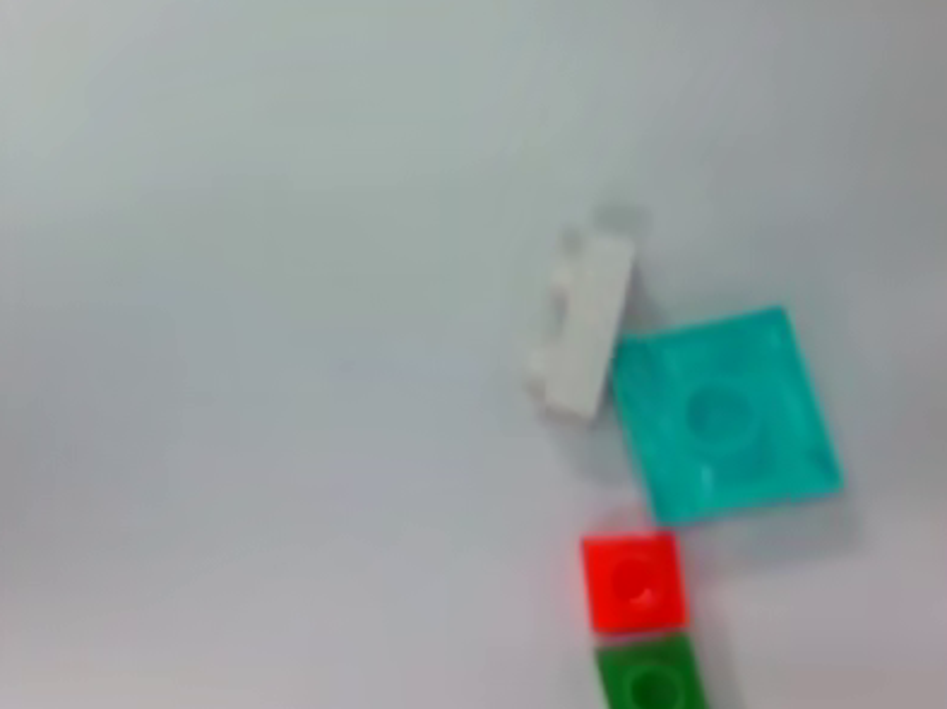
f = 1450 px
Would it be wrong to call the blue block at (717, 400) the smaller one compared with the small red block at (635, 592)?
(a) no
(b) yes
b

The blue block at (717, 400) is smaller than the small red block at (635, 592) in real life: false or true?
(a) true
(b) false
b

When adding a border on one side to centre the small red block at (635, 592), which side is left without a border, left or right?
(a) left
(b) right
a

